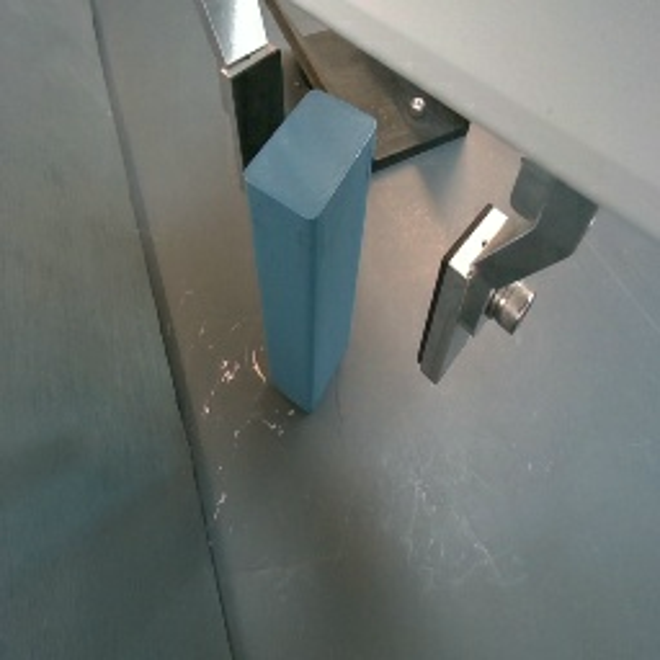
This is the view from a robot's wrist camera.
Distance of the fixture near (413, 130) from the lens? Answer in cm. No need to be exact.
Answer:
28 cm
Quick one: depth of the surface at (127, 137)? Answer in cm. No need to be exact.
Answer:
27 cm
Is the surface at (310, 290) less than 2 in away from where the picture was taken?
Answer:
no
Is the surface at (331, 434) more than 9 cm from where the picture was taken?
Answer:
yes
